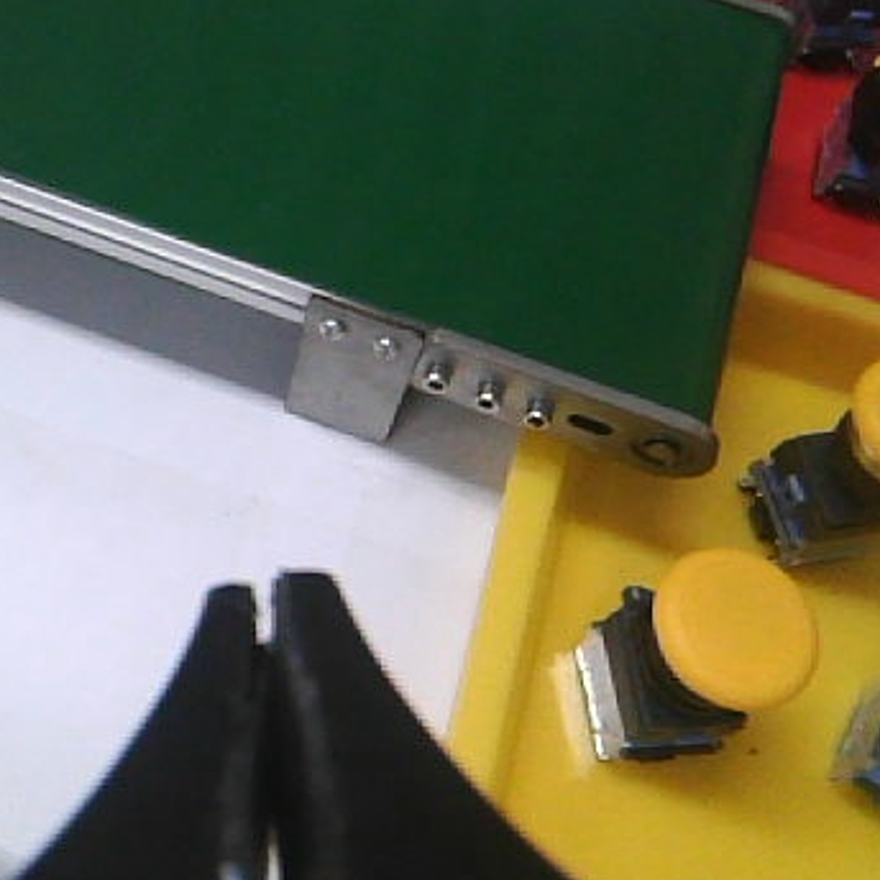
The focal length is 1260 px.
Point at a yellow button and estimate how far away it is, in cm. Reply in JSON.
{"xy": [735, 625], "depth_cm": 29.4}
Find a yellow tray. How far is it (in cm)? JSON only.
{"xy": [758, 863], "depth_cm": 34.1}
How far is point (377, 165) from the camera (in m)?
0.36
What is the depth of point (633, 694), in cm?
32.8
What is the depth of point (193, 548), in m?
0.37
